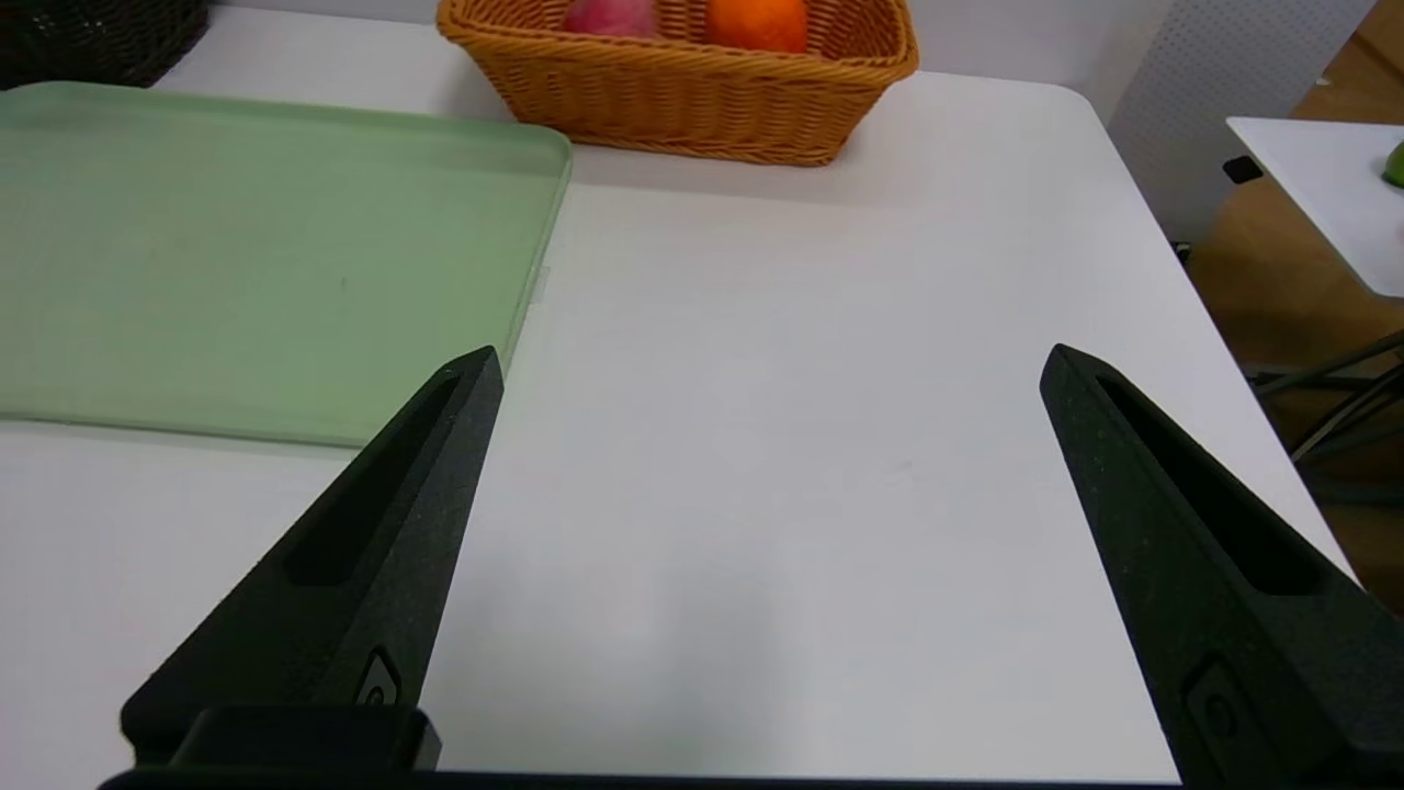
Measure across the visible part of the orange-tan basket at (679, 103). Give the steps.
True span ≈ 24.7 cm
Edge pixels: (491, 83), (893, 83)
Span in the image = 893 - 491 = 402 px
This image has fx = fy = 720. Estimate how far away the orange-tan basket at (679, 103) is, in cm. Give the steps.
Depth = focal length · true span / span in the image = 720 · 24.7 / 402 = 44.2 cm
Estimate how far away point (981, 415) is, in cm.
36.4
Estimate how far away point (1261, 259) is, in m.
1.769
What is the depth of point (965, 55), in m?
0.594
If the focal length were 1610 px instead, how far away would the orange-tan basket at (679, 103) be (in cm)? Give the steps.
Depth = focal length · true span / span in the image = 1610 · 24.7 / 402 = 98.9 cm
